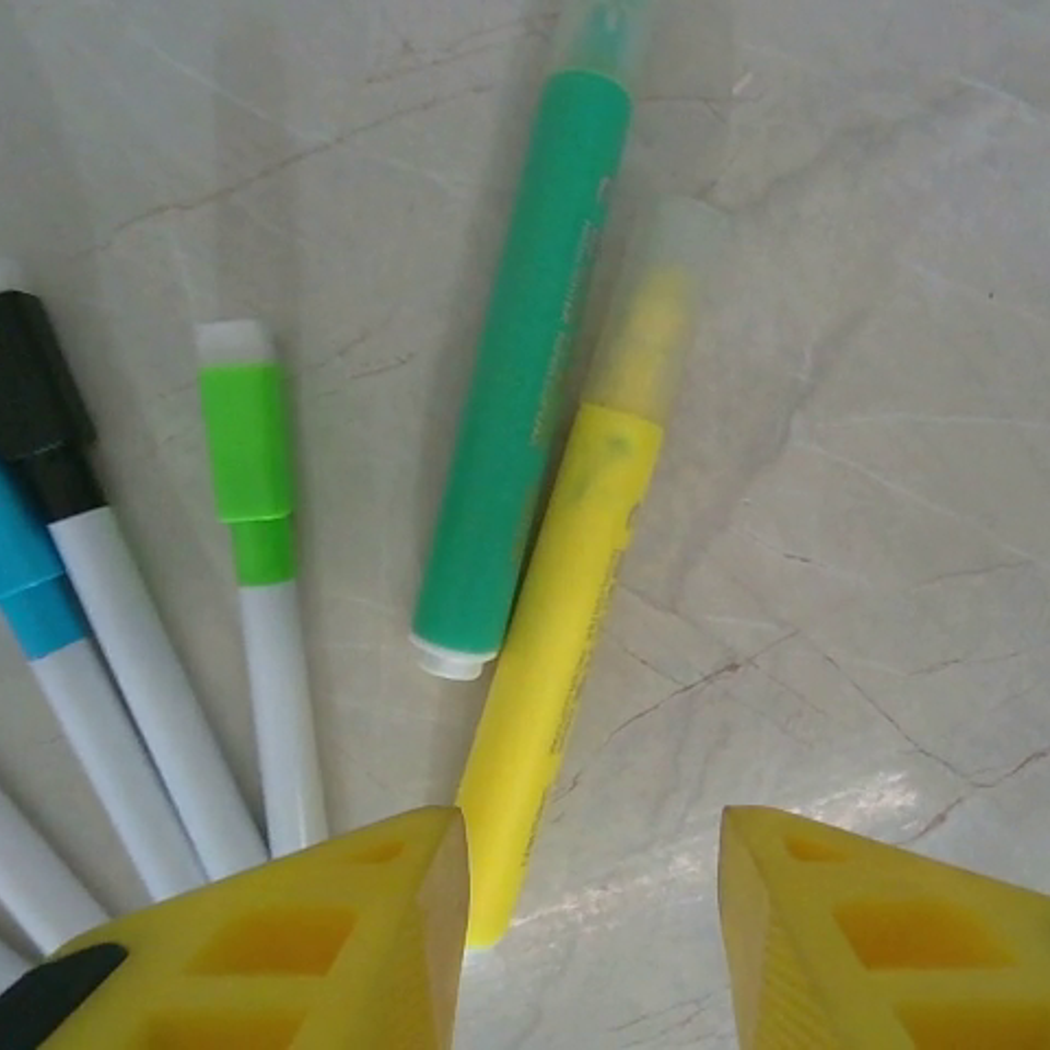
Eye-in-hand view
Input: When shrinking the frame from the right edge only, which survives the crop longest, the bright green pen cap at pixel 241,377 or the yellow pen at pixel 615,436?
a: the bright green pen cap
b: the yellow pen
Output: a
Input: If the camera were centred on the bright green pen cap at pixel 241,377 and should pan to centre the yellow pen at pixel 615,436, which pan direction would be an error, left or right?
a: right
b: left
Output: b
